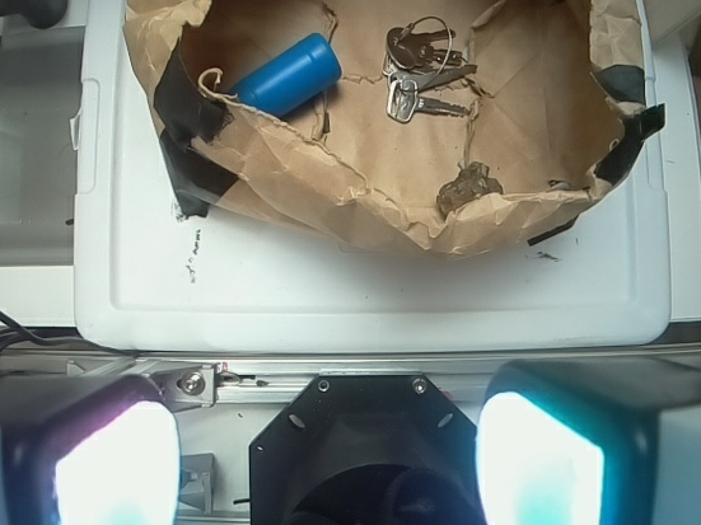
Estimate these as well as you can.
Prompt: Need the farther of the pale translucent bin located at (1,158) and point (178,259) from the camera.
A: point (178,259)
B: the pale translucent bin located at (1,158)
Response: B

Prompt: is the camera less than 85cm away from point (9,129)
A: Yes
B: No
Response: A

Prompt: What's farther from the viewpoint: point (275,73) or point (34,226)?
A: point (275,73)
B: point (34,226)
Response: B

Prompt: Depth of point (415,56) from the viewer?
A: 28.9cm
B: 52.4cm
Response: A

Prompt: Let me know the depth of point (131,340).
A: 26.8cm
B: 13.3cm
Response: A

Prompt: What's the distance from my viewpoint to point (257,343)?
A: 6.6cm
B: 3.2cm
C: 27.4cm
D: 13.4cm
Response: C

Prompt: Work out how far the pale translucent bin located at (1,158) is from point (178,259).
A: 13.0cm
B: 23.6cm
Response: B

